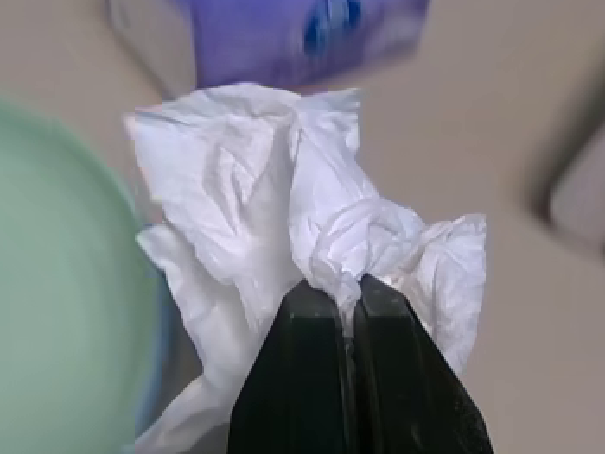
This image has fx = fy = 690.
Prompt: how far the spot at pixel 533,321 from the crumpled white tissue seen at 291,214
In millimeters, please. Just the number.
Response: 135

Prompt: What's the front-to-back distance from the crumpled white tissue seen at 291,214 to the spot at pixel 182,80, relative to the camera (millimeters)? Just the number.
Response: 141

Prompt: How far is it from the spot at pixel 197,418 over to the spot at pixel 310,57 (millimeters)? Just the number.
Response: 182

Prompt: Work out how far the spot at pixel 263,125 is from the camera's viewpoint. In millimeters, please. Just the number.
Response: 146

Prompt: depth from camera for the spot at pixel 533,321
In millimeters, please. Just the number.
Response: 230

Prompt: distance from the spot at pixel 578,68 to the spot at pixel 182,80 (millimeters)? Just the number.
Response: 184

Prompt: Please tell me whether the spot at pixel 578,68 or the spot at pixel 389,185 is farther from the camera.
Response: spot at pixel 578,68

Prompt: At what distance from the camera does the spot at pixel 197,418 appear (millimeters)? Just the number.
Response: 130

